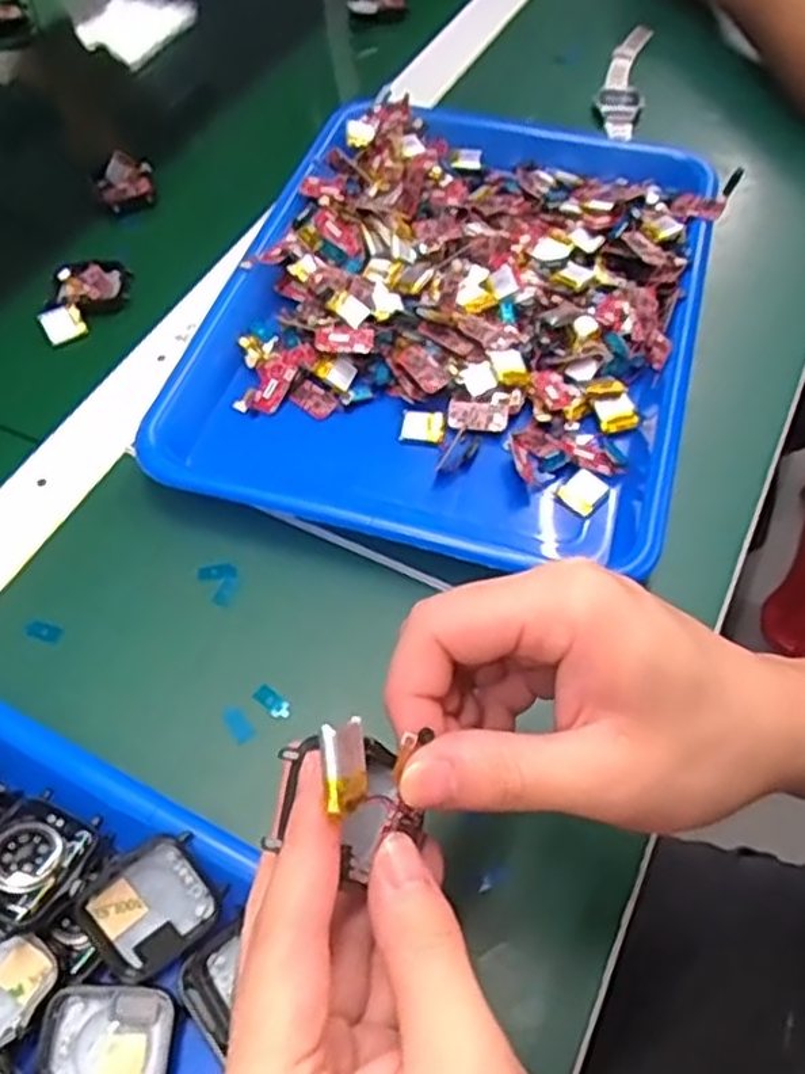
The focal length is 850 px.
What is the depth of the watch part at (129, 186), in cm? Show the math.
Opposite edges: (117, 150), (117, 215)
Actual span: about 4.3 cm
Span in pixels = 215 - 150 = 65 px
Distance from the camera = focal length * actual span / span in pixels = 850 * 4.3 / 65 = 56.2 cm
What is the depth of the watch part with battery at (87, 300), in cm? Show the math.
Opposite edges: (39, 326), (122, 264)
Actual span: about 6.1 cm
Span in pixels = sqrt((122 - 39)^2 + (326 - 264)^2) = 104 px
Distance from the camera = focal length * actual span / span in pixels = 850 * 6.1 / 104 = 49.9 cm
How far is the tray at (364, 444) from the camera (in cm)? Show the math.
Opposite edges: (137, 433), (667, 523)
Actual span: about 30.1 cm
Span in pixels = sqrt((667 - 137)^2 + (523 - 433)^2) = 538 px
Distance from the camera = focal length * actual span / span in pixels = 850 * 30.1 / 538 = 47.6 cm
